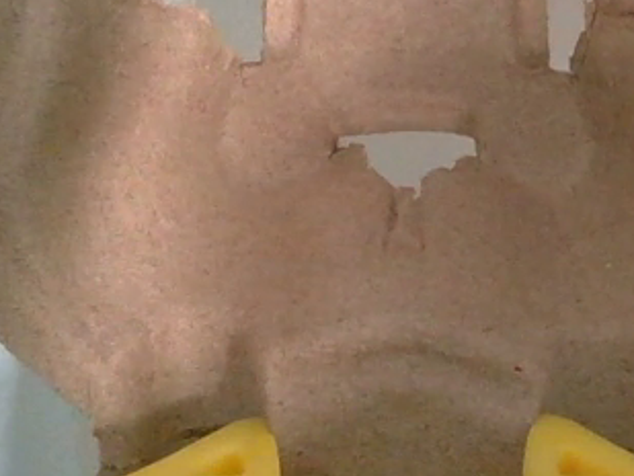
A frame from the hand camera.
(1) What's the camera depth reading for the surface at (497, 144), in centimetres?
Solution: 9.7
(2) What's the camera depth reading for the surface at (255, 109), in centimetres?
Solution: 9.8
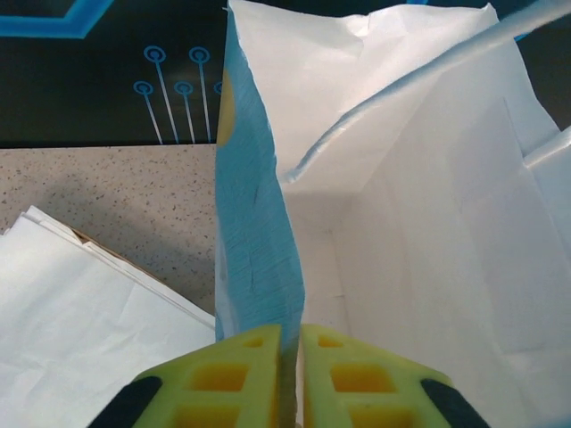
(3) What's the camera depth reading for the surface at (60, 81), in centimetres?
Solution: 30.7
(4) What's the camera depth reading for the surface at (71, 54), in centimetres?
Solution: 28.4
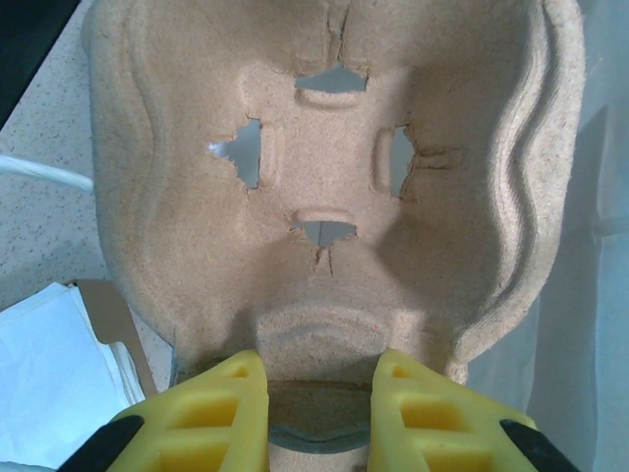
(5) What's the camera depth reading for the surface at (550, 88), in centimetres?
Solution: 7.6
(6) What's the camera depth reading for the surface at (27, 32), in centimetres?
Solution: 40.2
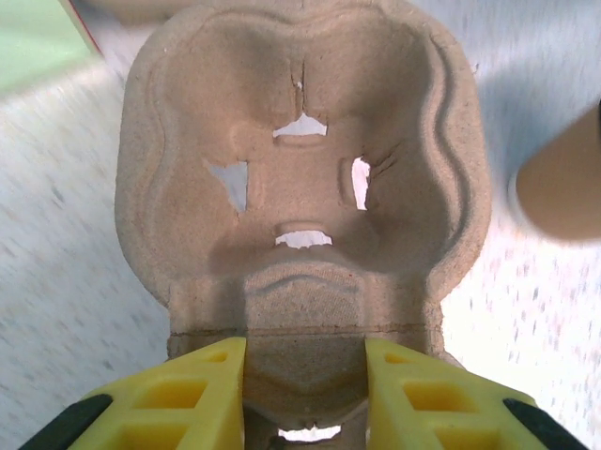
(7) What's the camera depth reading for the surface at (407, 142), in centimetres?
Solution: 11.3
(8) What's the camera depth reading for the surface at (443, 136), in centimetres?
Solution: 10.2
